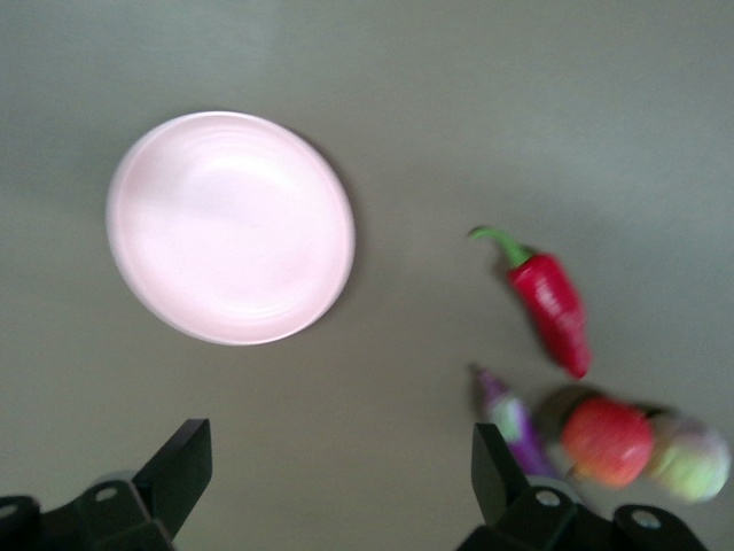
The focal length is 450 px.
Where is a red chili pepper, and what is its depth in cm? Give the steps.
Pixel: (539, 278)
Edges: (525, 305), (567, 276)
Apparent span = √((567 - 525)² + (305 - 276)²) = 51 px
Actual span ≈ 4.3 cm
Distance = focal length · actual span / apparent span = 450 · 4.3 / 51 = 37.9 cm
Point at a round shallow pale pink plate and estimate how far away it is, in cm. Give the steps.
Pixel: (231, 223)
Edges: (108, 228), (353, 228)
Apparent span = 353 - 108 = 245 px
Actual span ≈ 20.0 cm
Distance = focal length · actual span / apparent span = 450 · 20.0 / 245 = 36.7 cm
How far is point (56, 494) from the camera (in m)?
0.495
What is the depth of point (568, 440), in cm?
43.5
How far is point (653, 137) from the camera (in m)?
0.361
